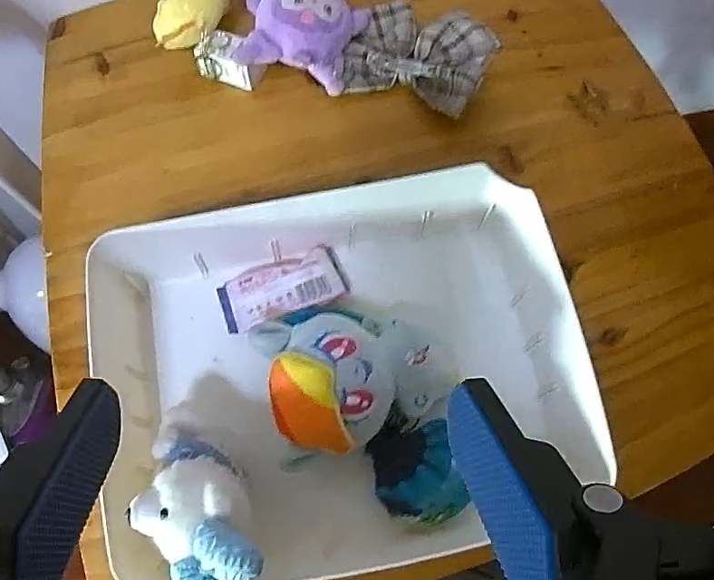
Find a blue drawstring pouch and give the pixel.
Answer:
[422,477]

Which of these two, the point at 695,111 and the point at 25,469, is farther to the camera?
the point at 695,111

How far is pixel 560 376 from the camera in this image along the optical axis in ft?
1.223

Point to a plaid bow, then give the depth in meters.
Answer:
(422,60), 0.489 meters

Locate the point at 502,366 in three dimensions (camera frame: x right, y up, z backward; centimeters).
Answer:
(11.2, -5.9, -41.5)

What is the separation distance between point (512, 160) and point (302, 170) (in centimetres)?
19.0

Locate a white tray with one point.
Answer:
[532,220]

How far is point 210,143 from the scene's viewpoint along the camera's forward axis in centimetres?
47.2

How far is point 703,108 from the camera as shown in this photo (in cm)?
133.8

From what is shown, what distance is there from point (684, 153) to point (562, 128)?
0.149 m

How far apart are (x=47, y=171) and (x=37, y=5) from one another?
228mm

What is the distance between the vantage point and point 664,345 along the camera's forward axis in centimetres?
43.1

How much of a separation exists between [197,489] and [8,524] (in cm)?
24.9

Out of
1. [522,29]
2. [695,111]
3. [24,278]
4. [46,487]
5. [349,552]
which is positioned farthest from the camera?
[695,111]

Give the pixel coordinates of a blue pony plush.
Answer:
(350,377)

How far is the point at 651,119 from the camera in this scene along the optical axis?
51.2cm

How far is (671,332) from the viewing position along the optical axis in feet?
1.429

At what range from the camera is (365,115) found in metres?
0.489

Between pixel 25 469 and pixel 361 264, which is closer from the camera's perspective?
pixel 25 469

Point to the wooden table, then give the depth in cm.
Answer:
(640, 182), 48.6 cm

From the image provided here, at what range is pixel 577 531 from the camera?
0.254 feet

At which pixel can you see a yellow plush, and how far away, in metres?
[191,5], 0.436 metres

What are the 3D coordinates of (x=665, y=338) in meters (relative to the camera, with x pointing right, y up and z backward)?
(0.271, -0.047, -0.433)
